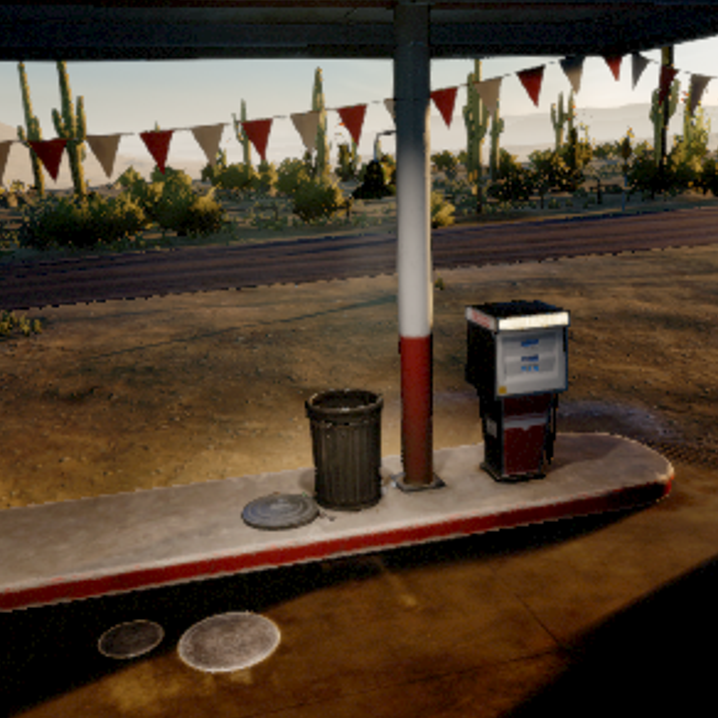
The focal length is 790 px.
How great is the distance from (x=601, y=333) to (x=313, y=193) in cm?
1930

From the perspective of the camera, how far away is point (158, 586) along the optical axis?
5.84 meters

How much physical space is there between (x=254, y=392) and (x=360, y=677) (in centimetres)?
592

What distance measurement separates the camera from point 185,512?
664cm

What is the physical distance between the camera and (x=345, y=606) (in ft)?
18.0

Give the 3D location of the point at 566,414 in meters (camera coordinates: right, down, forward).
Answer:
(2.46, 0.68, 9.31)

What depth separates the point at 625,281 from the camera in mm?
15892

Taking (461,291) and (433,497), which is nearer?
(433,497)

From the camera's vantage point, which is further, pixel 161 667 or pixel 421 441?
pixel 421 441

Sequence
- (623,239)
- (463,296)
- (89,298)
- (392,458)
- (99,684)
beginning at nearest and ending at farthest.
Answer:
1. (99,684)
2. (392,458)
3. (463,296)
4. (89,298)
5. (623,239)

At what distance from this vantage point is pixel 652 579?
5691 mm

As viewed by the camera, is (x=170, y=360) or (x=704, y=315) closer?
(x=170, y=360)

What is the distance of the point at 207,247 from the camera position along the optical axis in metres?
24.9

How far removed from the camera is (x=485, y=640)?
16.5 ft

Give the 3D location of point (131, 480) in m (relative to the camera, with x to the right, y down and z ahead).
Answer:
(-2.28, 1.24, 7.81)

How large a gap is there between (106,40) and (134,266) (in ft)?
45.3

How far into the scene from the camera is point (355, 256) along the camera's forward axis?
20.6 meters

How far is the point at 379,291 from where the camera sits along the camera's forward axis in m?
16.0

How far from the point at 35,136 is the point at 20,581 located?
67.5 metres

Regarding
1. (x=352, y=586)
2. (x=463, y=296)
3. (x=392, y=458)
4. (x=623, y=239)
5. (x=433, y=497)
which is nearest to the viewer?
(x=352, y=586)

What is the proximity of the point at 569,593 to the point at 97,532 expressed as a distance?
374cm

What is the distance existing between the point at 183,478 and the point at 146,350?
4864 mm

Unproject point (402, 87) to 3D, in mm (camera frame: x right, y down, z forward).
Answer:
(327, -2052, 6170)
